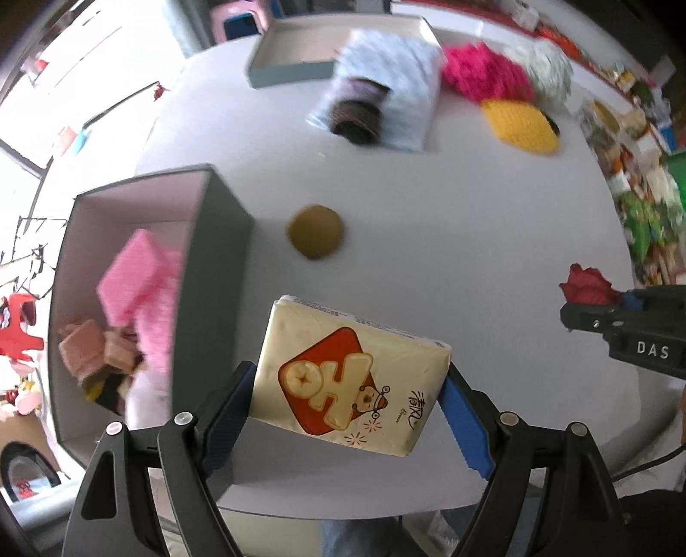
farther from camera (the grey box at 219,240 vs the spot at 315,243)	The spot at 315,243
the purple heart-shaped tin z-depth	Not in view
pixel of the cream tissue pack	350,378
